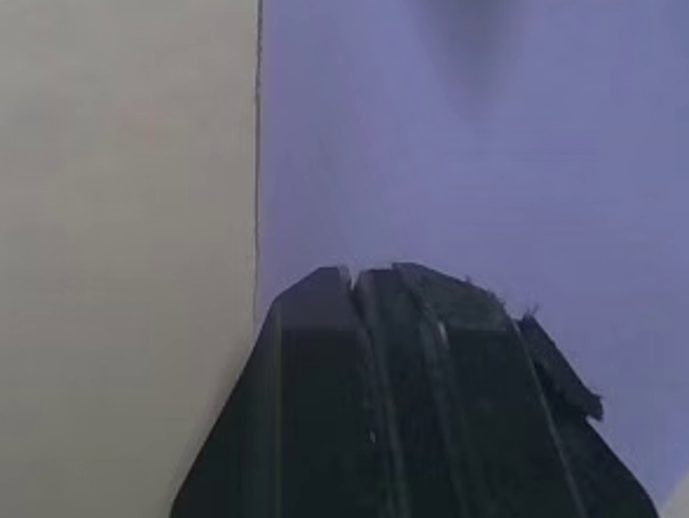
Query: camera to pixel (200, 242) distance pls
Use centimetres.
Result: The depth is 10 centimetres.
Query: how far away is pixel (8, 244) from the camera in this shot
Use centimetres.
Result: Around 10 centimetres.
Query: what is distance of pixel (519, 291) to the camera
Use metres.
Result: 0.10 metres.
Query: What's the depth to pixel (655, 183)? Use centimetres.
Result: 11 centimetres, roughly.
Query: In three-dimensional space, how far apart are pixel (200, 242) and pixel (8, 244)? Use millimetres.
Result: That's roughly 21 millimetres.
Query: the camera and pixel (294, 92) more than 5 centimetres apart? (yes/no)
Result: yes
